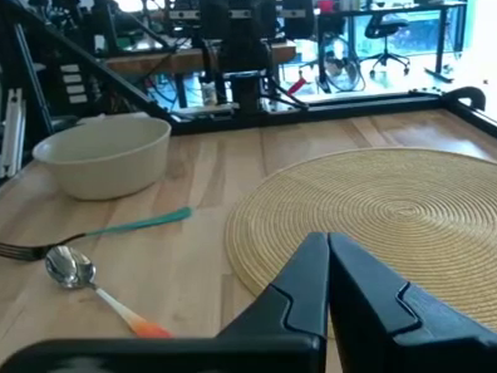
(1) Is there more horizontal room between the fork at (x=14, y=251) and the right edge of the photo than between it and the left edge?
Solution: Yes
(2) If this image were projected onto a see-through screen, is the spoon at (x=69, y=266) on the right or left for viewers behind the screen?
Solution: Right
